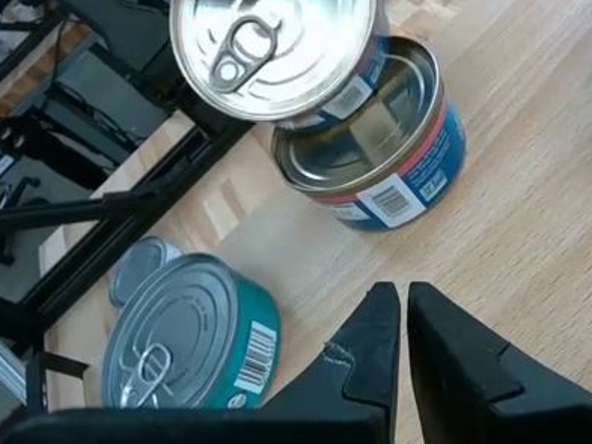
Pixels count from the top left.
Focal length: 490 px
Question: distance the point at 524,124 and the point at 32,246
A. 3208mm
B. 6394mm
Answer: A

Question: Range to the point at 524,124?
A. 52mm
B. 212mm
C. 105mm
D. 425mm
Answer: B

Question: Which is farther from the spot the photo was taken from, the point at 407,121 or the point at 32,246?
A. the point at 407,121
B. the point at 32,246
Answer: B

